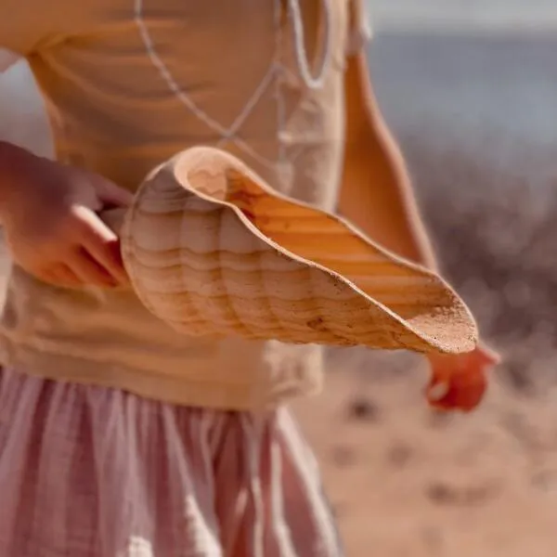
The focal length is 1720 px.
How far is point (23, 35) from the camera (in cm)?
91.5
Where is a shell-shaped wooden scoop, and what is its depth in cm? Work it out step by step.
Pixel: (277, 266)
Opposite edges: (126, 213), (474, 336)
Size in pixels = √((474 - 126)² + (336 - 213)²) = 369 px
Real size ≈ 18.0 cm
Distance from the camera = focal length · real size / size in pixels = 1720 · 18.0 / 369 = 83.9 cm
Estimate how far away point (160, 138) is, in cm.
95.0
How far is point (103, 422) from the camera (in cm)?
95.4
